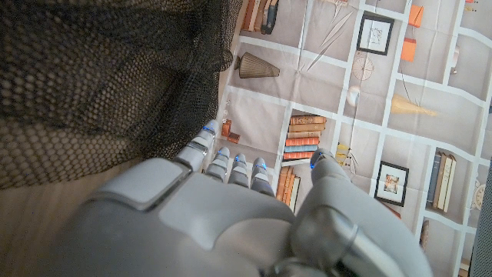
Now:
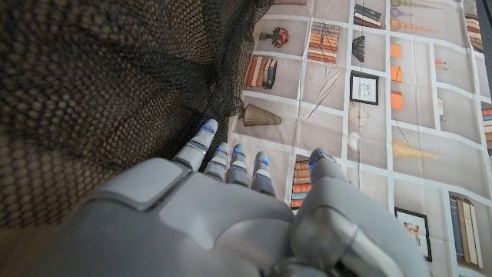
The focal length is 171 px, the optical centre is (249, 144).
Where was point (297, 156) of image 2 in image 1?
[293, 111]
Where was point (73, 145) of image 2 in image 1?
[54, 116]
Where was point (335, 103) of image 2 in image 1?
[340, 52]
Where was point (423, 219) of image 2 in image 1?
[405, 172]
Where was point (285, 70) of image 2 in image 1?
[288, 10]
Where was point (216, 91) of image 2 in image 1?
[201, 45]
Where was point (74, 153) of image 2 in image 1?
[56, 124]
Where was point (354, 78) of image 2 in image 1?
[366, 21]
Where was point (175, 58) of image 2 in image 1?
[147, 12]
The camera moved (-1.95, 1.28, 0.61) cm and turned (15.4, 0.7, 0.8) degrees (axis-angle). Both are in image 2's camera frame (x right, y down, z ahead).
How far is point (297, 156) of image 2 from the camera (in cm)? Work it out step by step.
In image 1: (293, 111)
Lens distortion: small
Corrected for the turn = (293, 111) rotated by (-15.4, -0.7, -0.8) degrees = (290, 157)
Disparity in x = 290 - 297 = -7 px, too small to triangulate
Estimated depth ≈ 51.4 cm
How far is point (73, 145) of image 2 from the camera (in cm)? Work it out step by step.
In image 1: (54, 116)
Lens distortion: small
Corrected for the turn = (54, 116) rotated by (-15.4, -0.7, -0.8) degrees = (50, 165)
Disparity in x = 50 - 73 = -23 px
Pixels from centre = 50 - 249 = -199 px
Depth = (focal length · move right - pixels from centre · move ahead) / disparity = (171 · (-1.95) - (-199) · 0.61) / (-23) = (-333.45 - (-121.39)) / (-23) = -212.06 / (-23) = 9.2 cm
